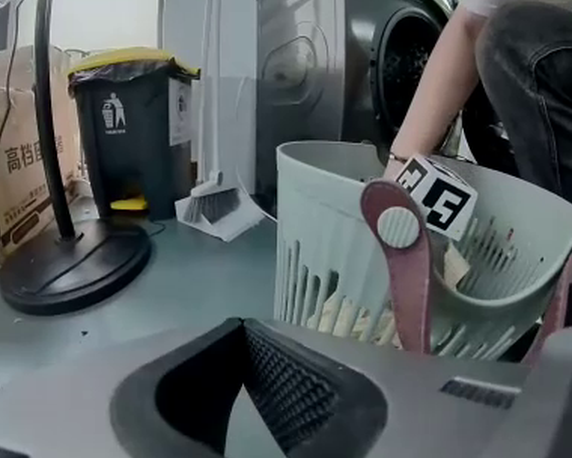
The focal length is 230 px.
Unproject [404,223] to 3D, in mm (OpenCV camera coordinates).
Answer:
(54, -2, 100)

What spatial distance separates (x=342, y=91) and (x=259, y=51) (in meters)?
0.476

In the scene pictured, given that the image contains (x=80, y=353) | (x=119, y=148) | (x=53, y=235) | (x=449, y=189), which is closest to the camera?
(x=449, y=189)

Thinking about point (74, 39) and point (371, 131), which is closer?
point (371, 131)

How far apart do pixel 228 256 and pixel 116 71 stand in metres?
0.604

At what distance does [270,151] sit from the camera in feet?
2.492

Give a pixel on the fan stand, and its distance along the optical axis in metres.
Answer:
[71, 265], 0.362 metres

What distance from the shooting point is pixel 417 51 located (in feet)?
1.576

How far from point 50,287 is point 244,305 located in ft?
1.322

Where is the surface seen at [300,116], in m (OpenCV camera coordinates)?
(0.044, -0.296, 0.563)

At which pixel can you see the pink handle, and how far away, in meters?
(396,258), 0.107 meters

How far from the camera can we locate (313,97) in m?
0.493

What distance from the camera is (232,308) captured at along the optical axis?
42.5 centimetres

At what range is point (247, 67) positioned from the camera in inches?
32.71

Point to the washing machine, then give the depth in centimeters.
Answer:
(355, 30), 36.3 centimeters

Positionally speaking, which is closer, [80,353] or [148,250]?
[80,353]

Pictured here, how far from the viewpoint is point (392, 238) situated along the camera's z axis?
10.5cm

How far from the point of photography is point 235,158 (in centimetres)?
85.7

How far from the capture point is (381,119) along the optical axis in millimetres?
489

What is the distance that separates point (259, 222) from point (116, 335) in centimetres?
55.8
